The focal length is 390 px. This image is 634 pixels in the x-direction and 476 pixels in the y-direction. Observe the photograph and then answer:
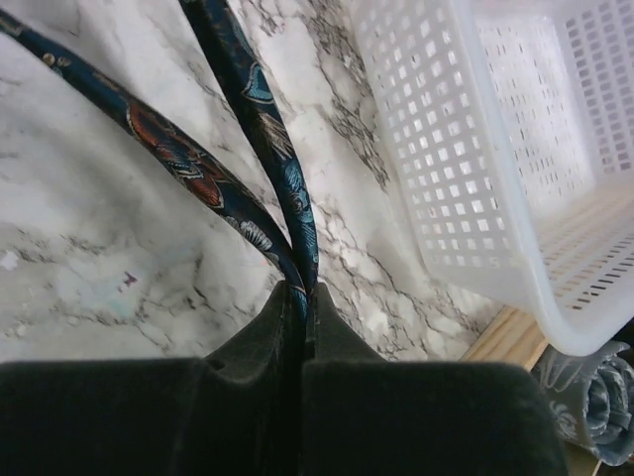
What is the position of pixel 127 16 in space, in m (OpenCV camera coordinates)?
(-0.097, -0.113, 0.194)

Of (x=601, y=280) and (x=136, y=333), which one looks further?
(x=601, y=280)

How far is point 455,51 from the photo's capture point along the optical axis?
166 mm

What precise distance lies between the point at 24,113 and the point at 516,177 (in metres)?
0.217

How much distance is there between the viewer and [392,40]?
222mm

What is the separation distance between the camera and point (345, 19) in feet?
0.879

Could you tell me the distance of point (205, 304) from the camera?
199mm

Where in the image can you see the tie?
[249, 89]

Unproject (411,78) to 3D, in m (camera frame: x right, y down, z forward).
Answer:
(0.051, -0.090, 0.215)

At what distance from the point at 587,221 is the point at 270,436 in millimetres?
374

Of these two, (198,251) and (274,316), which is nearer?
(274,316)

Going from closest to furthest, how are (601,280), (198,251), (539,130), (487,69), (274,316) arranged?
(274,316) → (487,69) → (198,251) → (601,280) → (539,130)

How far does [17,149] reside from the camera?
165mm

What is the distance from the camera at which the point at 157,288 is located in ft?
0.618

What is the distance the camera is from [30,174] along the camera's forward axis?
16.7cm

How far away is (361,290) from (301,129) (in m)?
0.108

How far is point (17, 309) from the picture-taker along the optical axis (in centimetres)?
16.0

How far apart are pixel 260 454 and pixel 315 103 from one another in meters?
0.223
